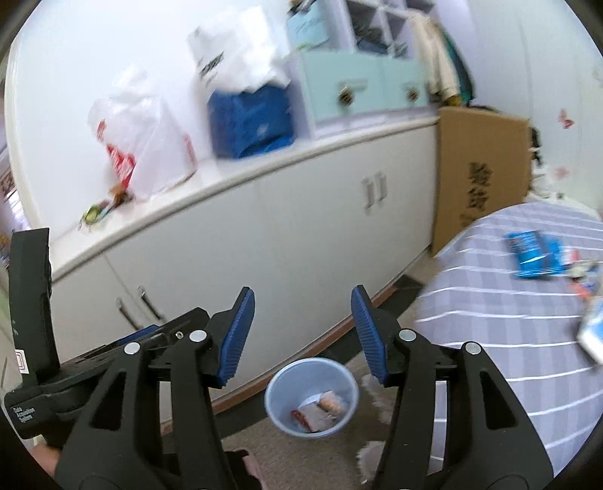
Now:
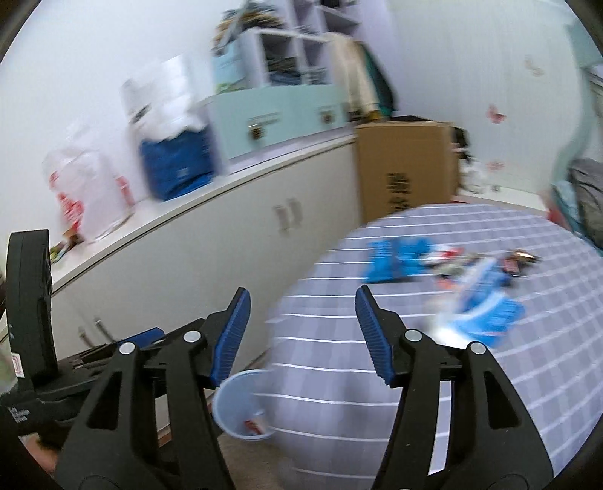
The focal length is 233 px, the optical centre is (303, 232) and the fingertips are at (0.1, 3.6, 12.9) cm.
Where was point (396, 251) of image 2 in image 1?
[545, 248]
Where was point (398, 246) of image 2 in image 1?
[544, 242]
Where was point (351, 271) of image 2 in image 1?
[498, 264]
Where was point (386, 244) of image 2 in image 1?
[530, 239]
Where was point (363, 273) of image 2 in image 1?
[511, 267]
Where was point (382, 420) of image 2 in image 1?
out of view
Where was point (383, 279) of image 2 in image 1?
[534, 276]
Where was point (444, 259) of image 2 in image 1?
[571, 261]
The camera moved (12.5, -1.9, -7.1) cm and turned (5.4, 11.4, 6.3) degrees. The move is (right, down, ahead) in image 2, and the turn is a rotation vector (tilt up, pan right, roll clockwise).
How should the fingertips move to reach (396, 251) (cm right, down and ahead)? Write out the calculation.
Same point in image 1: (545, 248)
Lens distortion: too large to triangulate
Depth by eye ≈ 27.9 cm
Right of the camera ≈ 11.9 cm
Down from the camera ≈ 2.5 cm
Offset = (right, down, depth) − fingertips = (11.9, 2.5, 27.9) − (0.1, 3.6, 12.9) = (11.8, -1.1, 15.0) cm
Is that point where the fingertips would close? no
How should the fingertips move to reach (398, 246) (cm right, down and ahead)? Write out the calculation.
Same point in image 1: (544, 242)
Lens distortion: too large to triangulate
Depth by eye ≈ 28.8 cm
Right of the camera ≈ 12.5 cm
Down from the camera ≈ 1.8 cm
Offset = (right, down, depth) − fingertips = (12.5, 1.8, 28.8) − (0.1, 3.6, 12.9) = (12.4, -1.8, 15.9) cm
Is that point where the fingertips would close? no
